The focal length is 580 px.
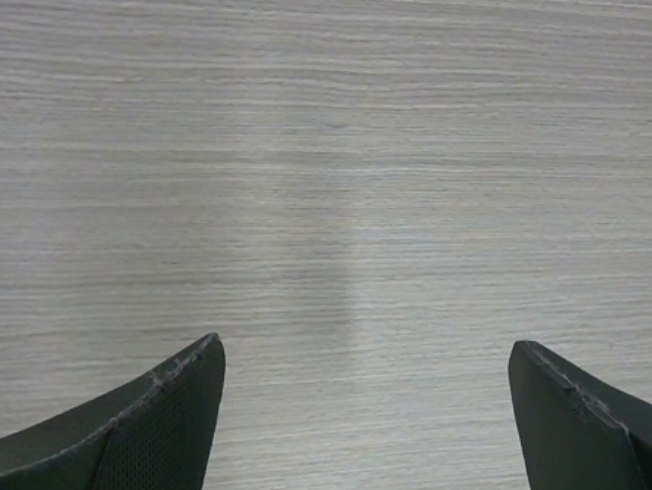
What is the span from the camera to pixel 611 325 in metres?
0.343

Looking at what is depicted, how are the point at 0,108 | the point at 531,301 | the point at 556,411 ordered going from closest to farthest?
the point at 556,411 < the point at 0,108 < the point at 531,301

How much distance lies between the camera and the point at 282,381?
0.321 metres

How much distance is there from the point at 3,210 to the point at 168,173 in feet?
0.272

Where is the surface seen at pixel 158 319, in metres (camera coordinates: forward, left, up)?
(0.316, 0.088, -0.040)

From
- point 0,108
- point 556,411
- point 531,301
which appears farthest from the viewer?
point 531,301

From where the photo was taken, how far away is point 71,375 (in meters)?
0.310

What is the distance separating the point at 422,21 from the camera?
0.340 m

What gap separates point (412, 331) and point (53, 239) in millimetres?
197

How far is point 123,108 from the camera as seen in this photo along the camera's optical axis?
12.59 inches

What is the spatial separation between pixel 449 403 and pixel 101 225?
21.5 cm

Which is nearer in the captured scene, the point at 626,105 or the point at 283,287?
the point at 283,287

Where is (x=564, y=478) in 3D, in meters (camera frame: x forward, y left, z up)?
(0.101, -0.044, -0.044)

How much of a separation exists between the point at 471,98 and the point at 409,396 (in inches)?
7.03

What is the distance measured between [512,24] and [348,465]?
277mm

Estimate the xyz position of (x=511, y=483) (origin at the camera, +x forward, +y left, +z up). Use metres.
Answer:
(0.332, -0.111, -0.144)

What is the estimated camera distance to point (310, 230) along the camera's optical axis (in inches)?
12.87

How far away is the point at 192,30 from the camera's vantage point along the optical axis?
1.068ft

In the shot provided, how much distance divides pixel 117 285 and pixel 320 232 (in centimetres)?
11.1

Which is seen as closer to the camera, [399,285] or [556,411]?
[556,411]

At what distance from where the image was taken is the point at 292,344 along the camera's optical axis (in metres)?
0.323

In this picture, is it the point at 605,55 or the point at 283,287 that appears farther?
the point at 605,55

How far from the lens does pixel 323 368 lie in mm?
324
